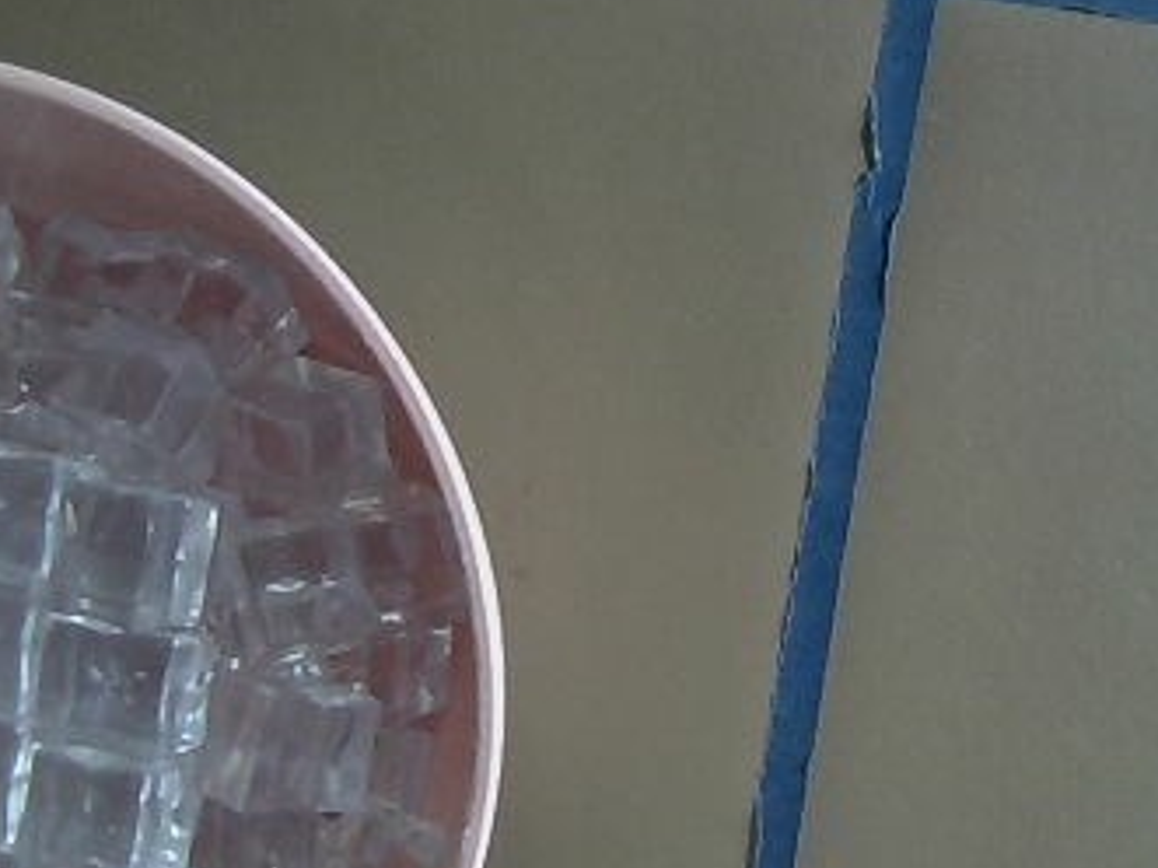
(1) Let's figure out how wide the ice at pixel <134, 558> is. Give it in mm. Leave out the unit.
Solution: 27
